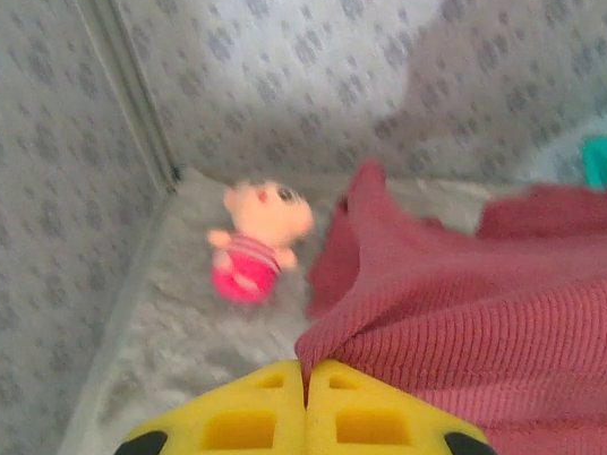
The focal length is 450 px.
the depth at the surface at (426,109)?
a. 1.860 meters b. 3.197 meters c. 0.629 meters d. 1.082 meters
c

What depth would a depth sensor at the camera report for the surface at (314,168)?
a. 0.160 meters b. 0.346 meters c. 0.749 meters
c

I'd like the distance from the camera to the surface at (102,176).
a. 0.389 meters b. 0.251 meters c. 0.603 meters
c

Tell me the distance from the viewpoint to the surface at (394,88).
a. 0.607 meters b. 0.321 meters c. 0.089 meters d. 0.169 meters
a

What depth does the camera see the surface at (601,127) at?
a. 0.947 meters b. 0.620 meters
b

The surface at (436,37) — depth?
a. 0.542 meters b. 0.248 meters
a

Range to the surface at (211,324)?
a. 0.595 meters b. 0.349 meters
a

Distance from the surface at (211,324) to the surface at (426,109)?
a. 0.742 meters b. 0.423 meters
b

